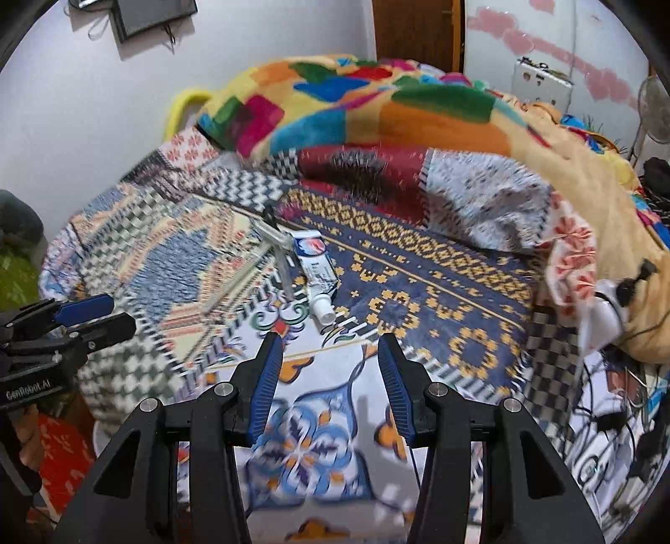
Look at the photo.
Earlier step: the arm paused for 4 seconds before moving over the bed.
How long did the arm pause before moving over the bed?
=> 4 seconds
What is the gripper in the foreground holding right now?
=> nothing
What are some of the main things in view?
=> patchwork bedspread, colourful blanket, small tube, cables, robot grippers
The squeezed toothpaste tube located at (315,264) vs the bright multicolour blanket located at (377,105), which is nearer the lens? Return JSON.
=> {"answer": "squeezed toothpaste tube"}
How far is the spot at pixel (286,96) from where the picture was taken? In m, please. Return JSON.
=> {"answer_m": 0.478}
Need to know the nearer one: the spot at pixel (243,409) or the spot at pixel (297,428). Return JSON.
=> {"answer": "spot at pixel (243,409)"}
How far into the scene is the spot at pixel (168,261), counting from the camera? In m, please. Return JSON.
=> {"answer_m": 0.267}
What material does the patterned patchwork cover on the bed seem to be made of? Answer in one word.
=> fabric
